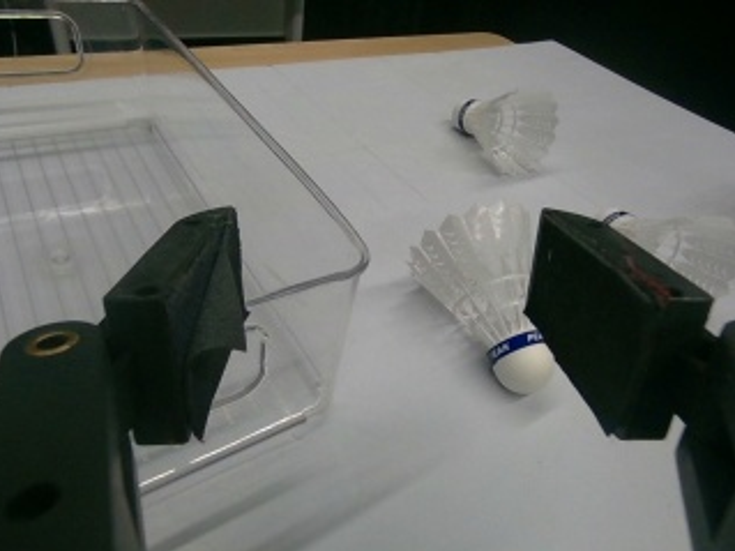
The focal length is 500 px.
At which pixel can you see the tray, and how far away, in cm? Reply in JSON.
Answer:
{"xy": [254, 127], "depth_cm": 19.8}

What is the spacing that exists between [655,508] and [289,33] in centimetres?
180.1

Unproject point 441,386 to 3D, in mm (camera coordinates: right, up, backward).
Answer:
(32, -48, -217)

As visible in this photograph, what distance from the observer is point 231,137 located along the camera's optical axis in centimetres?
22.1

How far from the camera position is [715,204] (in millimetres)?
395

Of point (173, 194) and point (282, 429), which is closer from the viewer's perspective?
point (282, 429)

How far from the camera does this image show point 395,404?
20.5 cm

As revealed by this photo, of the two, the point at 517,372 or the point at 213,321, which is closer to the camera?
the point at 213,321

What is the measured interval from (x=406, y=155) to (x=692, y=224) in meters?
0.187

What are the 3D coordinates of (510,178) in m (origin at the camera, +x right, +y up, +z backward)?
(0.104, 0.071, -0.367)

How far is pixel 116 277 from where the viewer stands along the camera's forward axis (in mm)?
228

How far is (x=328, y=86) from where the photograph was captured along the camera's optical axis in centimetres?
43.2

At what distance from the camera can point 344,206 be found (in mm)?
304

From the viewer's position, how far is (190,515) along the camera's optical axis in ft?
0.522

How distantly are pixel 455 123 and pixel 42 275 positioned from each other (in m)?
0.308

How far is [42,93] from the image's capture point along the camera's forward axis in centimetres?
33.8

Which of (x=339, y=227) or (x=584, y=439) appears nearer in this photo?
(x=339, y=227)

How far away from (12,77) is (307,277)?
0.304 m
